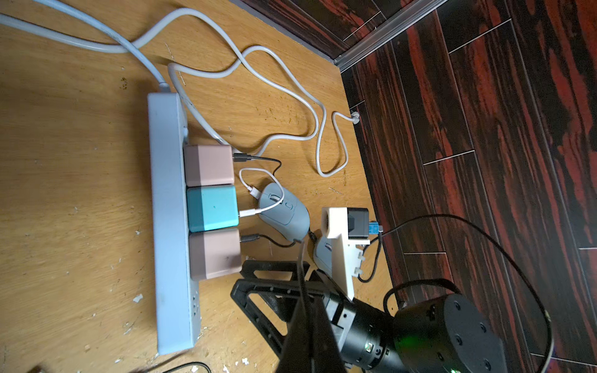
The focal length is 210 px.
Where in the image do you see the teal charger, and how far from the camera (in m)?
(211, 208), 0.199 m

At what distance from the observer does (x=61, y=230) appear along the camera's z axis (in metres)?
0.169

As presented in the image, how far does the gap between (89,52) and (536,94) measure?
706 mm

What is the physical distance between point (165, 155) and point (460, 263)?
0.657m

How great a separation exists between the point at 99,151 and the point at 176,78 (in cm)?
10.7

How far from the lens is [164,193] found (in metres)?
0.185

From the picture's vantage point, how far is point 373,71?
60.5 cm

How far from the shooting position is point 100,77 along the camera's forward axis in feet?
0.667

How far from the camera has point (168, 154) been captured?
19.3 cm

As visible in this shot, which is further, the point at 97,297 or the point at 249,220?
the point at 249,220

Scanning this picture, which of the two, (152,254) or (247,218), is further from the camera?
(247,218)

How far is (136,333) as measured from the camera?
19.0 centimetres

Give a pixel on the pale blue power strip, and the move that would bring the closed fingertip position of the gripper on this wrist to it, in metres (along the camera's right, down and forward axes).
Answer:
(171, 226), offset (-0.118, -0.020, 0.087)

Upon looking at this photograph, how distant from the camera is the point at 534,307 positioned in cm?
45.9

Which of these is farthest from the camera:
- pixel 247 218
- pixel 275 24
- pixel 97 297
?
pixel 275 24

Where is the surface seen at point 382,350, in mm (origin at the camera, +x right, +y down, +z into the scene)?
(67, 134, 185)

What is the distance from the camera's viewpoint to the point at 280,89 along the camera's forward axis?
39.0 centimetres

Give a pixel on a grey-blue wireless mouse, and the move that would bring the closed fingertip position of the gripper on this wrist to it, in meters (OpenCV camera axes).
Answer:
[284, 212], offset (-0.032, -0.018, 0.216)

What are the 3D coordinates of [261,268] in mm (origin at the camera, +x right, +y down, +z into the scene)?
(-45, 75, 211)

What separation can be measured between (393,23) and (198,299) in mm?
680
